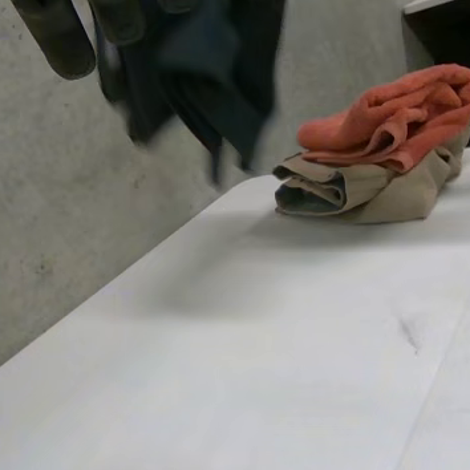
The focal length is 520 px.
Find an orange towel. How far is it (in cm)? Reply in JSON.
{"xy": [402, 118], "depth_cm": 63.5}
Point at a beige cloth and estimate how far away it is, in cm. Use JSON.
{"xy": [361, 194], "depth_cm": 62.2}
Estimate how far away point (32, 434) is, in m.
0.49
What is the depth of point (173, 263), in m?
0.76
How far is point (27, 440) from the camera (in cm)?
48.7
